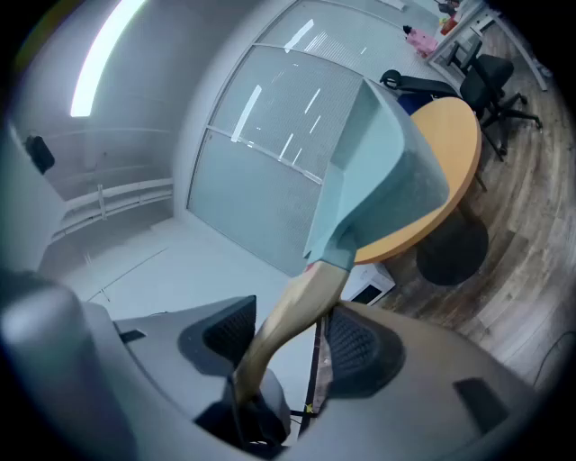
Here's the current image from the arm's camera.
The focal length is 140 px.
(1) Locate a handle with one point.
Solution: [297, 311]
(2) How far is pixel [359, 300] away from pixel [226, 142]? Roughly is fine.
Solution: approx. 6 ft
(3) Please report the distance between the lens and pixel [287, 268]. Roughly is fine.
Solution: approx. 5 ft
